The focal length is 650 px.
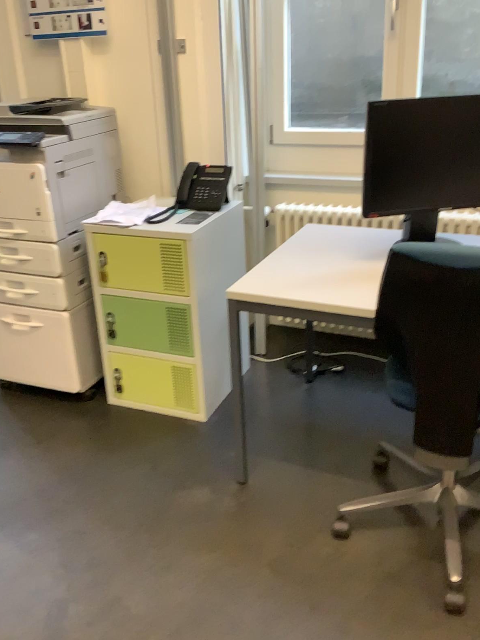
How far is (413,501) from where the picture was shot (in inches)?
81.0

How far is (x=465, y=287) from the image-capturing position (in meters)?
1.57

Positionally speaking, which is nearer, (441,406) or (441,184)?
(441,406)

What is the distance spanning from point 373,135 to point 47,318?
1515 mm

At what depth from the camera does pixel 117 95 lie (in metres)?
2.87

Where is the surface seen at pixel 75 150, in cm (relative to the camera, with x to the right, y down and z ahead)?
(-66, -67, 256)

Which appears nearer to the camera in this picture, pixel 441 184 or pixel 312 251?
pixel 441 184

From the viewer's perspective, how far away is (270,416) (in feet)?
8.85

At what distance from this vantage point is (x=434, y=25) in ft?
14.3

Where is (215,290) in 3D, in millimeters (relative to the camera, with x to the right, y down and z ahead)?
(-101, -120, 2662)

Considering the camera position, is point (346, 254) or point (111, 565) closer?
point (111, 565)

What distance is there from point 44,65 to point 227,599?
246 centimetres

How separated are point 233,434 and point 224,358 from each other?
358mm

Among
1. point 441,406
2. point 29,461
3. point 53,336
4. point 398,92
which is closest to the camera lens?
point 441,406

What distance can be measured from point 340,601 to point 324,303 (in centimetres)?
82

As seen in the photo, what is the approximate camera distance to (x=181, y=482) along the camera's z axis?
2324 millimetres

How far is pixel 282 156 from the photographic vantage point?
3.22 meters

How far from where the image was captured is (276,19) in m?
2.99

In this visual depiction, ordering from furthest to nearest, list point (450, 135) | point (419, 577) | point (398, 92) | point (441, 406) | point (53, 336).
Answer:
point (398, 92), point (53, 336), point (450, 135), point (419, 577), point (441, 406)

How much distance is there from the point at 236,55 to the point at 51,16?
0.84 m

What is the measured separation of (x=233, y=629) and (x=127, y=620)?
29 cm

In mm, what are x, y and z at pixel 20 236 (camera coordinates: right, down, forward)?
(-882, -337, 2582)

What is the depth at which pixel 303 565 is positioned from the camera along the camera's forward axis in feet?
6.37
